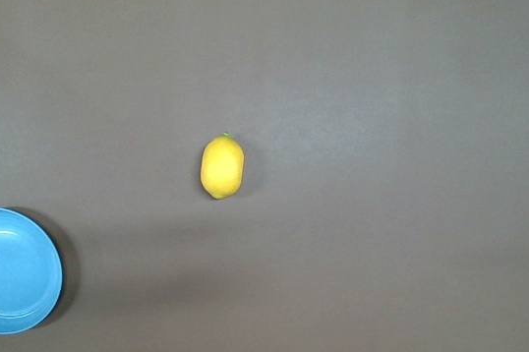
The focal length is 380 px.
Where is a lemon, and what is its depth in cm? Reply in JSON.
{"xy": [223, 155], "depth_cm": 50.8}
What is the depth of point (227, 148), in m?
0.511
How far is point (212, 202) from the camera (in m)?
0.578
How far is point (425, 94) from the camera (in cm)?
55.2
